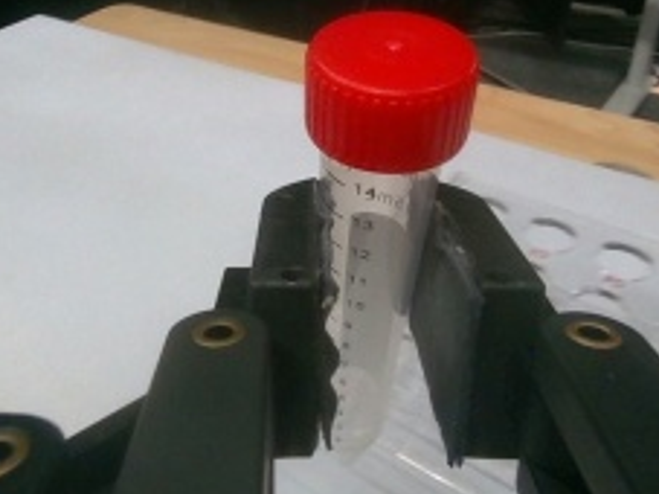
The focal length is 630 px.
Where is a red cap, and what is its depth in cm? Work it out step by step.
Pixel: (390, 59)
Edges: (306, 92), (474, 92)
Size in the image = 474 − 306 = 168 px
Physical size ≈ 1.7 cm
Distance from the camera = focal length × physical size / size in the image = 630 × 1.7 / 168 = 6.4 cm
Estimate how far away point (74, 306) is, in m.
0.30
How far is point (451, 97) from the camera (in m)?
0.06
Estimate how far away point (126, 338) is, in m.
0.28
